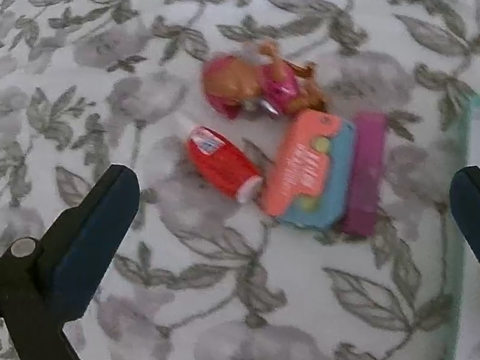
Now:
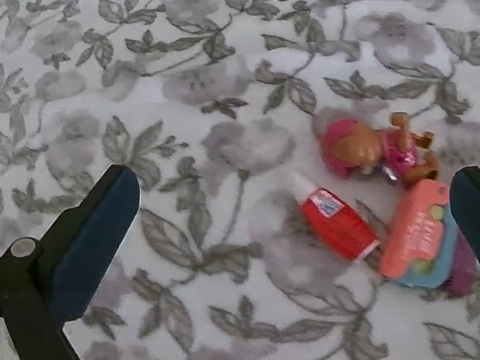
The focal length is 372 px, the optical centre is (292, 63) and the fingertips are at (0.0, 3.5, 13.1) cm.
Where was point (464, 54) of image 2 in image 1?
out of view
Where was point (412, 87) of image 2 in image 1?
[305, 24]
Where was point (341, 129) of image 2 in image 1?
[215, 67]
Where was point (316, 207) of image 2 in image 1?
[196, 146]
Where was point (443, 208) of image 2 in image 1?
[329, 139]
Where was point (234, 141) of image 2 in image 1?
[133, 94]
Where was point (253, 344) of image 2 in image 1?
[153, 291]
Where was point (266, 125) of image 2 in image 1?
[161, 75]
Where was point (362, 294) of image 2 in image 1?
[252, 236]
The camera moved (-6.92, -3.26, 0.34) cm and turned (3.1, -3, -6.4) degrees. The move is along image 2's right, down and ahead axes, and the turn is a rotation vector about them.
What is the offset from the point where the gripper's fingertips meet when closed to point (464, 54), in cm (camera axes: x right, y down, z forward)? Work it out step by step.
In image 1: out of view, so can't triangulate
Depth ≈ 29.4 cm
Right of the camera ≈ 14.7 cm
Down from the camera ≈ -0.8 cm
Offset = (right, down, depth) − fingertips = (14.7, -0.8, 29.4) − (0.0, 3.5, 13.1) = (14.7, -4.3, 16.3) cm
Between the fingers? no
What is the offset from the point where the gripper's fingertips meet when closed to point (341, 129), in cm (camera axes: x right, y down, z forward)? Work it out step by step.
In image 1: (215, 67)
Lens distortion: small
With the camera's turn undone = (215, 67) rotated by (-3.1, 3, 6.4) degrees = (234, 80)
Disparity in x = 234 − 341 = -107 px
Pixels from centre = 234 − 292 = -58 px
Depth = (focal length × move right − pixels from centre × move ahead) ÷ disparity = (372 × (-6.92) − (-58) × 0.34) ÷ (-107) = (-2574.24 − (-19.72)) ÷ (-107) = -2554.52 ÷ (-107) = 23.9 cm
Right of the camera = (x − centre x) × depth ÷ focal length = (341 − 292) × 23.9 ÷ 372 = 3.1 cm
Down from the camera = (y − centre y) × depth ÷ focal length = (129 − 63) × 23.9 ÷ 372 = 4.2 cm
Offset = (right, down, depth) − fingertips = (3.1, 4.2, 23.9) − (0.0, 3.5, 13.1) = (3.1, 0.7, 10.8) cm
Between the fingers? no
